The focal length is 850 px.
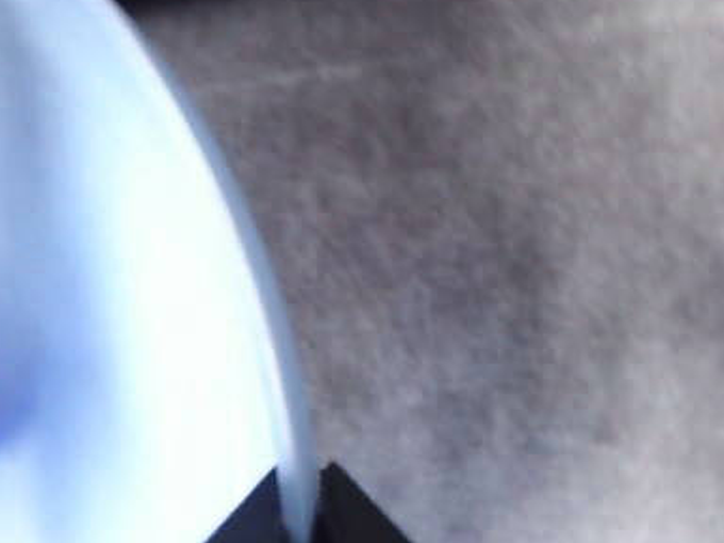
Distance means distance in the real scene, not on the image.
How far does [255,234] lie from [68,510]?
89 millimetres

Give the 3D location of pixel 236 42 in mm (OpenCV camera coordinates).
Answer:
(-31, -56, 208)

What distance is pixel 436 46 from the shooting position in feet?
0.58

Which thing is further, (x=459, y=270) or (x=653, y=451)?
(x=459, y=270)

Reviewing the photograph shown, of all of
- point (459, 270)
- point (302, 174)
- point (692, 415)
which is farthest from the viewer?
point (302, 174)

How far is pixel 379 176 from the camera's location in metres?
0.18

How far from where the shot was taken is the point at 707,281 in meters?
0.15

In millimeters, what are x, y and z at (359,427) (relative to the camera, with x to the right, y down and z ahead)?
(-1, 35, 189)

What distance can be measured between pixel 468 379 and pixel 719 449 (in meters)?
0.05

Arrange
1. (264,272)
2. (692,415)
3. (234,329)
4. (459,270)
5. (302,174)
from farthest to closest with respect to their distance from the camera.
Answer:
(302,174), (459,270), (692,415), (234,329), (264,272)

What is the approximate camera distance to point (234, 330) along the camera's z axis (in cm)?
12.7

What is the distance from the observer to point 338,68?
0.626 ft

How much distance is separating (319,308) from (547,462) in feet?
0.20

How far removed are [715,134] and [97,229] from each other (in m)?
0.10

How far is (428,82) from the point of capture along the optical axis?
17.8cm

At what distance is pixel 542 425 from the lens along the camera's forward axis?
0.541 ft

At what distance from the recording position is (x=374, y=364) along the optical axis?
186 mm

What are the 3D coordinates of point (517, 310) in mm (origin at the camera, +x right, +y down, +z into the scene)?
(30, 8, 167)

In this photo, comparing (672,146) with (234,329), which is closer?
(234,329)

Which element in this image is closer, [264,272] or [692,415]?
[264,272]

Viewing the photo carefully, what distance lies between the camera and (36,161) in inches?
5.87
